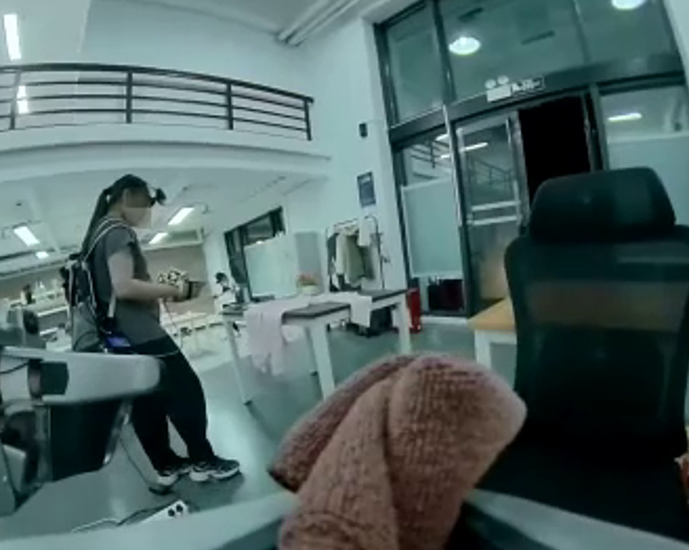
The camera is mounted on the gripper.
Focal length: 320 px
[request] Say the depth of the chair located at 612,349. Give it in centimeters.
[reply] The camera is 56.4 cm from the chair located at 612,349.
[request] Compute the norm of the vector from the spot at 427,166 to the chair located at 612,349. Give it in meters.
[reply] About 3.707 m.
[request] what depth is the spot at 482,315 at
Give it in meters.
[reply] 0.947 m, roughly.
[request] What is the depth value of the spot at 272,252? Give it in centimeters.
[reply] 514.1 cm or so.
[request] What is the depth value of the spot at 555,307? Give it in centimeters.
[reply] 68.0 cm, roughly.
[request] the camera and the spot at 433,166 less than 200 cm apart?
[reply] no
